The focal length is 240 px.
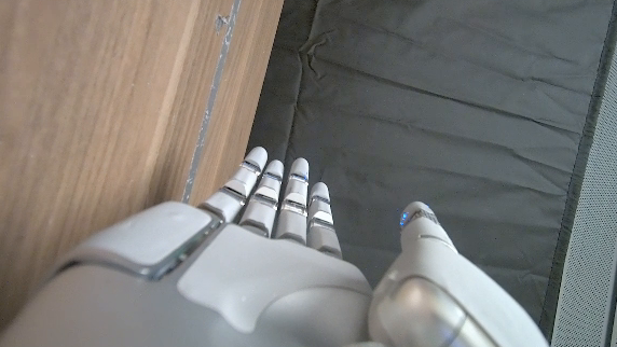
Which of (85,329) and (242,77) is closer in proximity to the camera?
(85,329)

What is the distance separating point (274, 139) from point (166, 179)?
1.219ft

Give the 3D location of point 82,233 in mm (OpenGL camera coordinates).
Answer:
(-118, -29, -125)

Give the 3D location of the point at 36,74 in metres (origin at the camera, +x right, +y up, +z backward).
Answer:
(-0.099, 0.033, -0.090)

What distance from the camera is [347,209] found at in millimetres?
569

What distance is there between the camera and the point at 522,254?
605 millimetres

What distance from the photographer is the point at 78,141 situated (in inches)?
4.42

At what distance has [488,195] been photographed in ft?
1.974

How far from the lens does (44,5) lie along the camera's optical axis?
0.291 ft

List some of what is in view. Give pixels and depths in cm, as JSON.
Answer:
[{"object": "dark curtain", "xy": [448, 102], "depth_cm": 60.2}]

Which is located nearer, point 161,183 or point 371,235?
point 161,183

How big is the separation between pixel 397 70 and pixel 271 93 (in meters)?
0.311

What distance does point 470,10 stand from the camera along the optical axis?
2.018ft

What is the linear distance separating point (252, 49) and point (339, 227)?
1.260 ft

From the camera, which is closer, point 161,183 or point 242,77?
point 161,183

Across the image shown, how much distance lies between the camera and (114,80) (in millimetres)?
126

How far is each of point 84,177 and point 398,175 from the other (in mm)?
570

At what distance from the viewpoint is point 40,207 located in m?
0.101
